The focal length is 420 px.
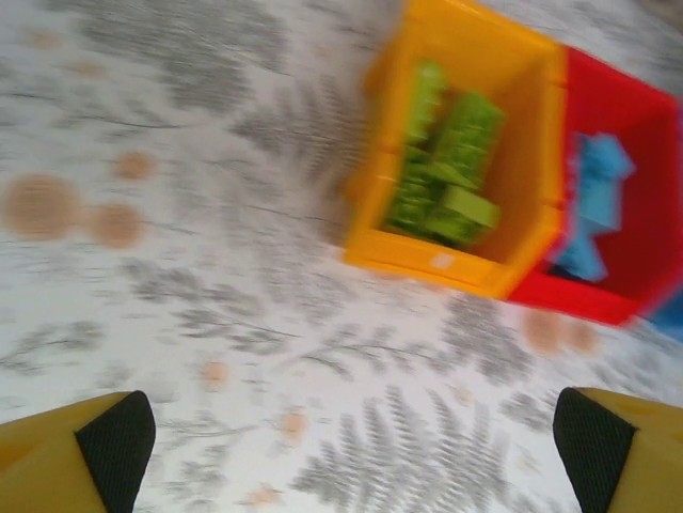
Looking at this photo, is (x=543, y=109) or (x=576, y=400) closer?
(x=576, y=400)

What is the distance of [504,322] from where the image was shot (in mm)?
324

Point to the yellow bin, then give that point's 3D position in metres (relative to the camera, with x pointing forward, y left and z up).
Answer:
(448, 267), at (0.271, -0.068, -0.007)

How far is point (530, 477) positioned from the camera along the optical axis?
30.6cm

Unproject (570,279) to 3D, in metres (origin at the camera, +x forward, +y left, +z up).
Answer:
(0.328, -0.179, -0.018)

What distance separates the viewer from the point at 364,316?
0.940 feet

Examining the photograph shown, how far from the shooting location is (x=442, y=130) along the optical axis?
0.291m

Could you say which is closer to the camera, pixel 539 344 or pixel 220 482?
pixel 220 482

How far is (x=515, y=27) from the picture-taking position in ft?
0.907

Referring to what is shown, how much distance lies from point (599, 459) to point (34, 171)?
11.41 inches

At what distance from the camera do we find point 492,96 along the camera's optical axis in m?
0.330

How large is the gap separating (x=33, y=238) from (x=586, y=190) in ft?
1.254

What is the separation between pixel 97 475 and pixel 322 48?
0.313 metres

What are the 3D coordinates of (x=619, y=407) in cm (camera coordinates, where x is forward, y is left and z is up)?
(7.7, -5.1, -2.8)

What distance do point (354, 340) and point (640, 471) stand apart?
0.717 feet

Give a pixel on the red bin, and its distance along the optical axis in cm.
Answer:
(630, 119), 33.8 cm

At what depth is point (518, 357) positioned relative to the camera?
0.322 meters

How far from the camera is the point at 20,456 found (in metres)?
0.068
